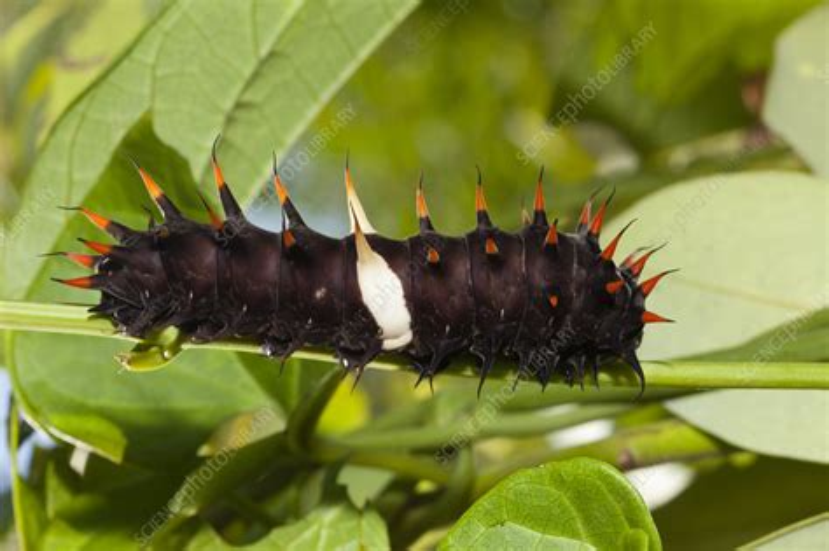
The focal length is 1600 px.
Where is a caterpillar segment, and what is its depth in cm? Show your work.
Location: (380, 285)
Edges: (55, 254), (663, 317)
Apparent span = √((663 - 55)² + (317 - 254)²) = 611 px
Actual span ≈ 6.5 cm
Depth = focal length · actual span / apparent span = 1600 · 6.5 / 611 = 17.0 cm
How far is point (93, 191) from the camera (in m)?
0.18
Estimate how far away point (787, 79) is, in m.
0.22
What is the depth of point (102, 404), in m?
0.18
